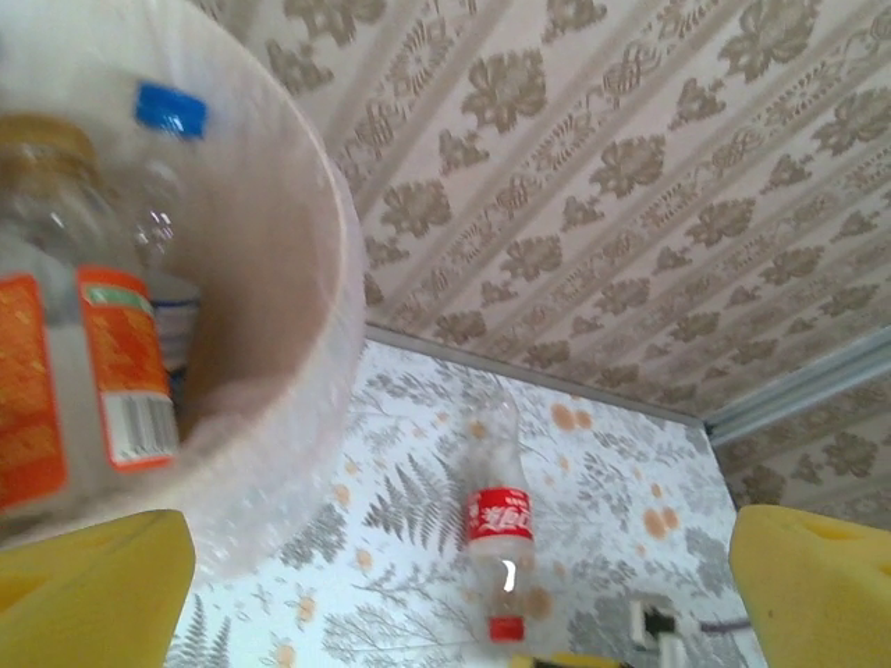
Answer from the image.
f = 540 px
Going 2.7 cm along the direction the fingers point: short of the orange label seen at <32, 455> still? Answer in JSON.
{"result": true}
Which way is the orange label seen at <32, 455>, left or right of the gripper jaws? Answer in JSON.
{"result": "left"}
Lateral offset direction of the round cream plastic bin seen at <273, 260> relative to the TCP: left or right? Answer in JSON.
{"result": "left"}
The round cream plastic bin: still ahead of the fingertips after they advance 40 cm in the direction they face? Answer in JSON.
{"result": false}
